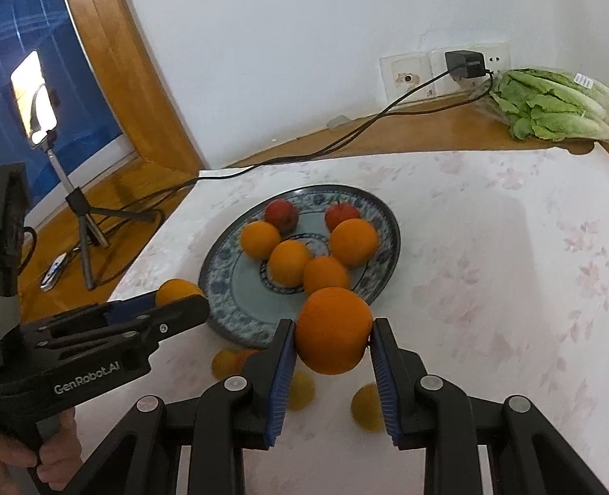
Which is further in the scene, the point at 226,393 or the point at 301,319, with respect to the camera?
the point at 301,319

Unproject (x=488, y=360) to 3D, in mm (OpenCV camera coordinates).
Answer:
(107, 68, 142)

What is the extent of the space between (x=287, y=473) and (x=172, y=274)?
0.786ft

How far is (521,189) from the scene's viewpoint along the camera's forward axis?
22.4 cm

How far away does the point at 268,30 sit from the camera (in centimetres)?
35.6

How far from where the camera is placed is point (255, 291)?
0.242 metres

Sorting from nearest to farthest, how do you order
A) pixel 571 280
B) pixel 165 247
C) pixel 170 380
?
pixel 571 280, pixel 170 380, pixel 165 247

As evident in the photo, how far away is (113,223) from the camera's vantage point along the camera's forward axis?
1.634 feet

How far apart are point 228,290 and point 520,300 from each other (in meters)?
0.228

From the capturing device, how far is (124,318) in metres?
0.173

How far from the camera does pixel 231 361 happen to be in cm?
18.0

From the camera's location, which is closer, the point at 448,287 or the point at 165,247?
the point at 448,287

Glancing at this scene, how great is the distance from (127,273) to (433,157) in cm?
40.6

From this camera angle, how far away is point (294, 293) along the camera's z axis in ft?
0.742

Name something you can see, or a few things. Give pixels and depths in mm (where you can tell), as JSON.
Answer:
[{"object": "blue patterned plate", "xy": [386, 221], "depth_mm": 232}, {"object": "phone tripod", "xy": [80, 217]}, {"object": "wall sockets", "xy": [440, 67], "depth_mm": 397}]

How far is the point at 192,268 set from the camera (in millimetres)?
301

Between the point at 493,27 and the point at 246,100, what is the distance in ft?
1.516

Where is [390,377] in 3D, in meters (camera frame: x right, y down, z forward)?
(0.025, 0.039, 0.079)
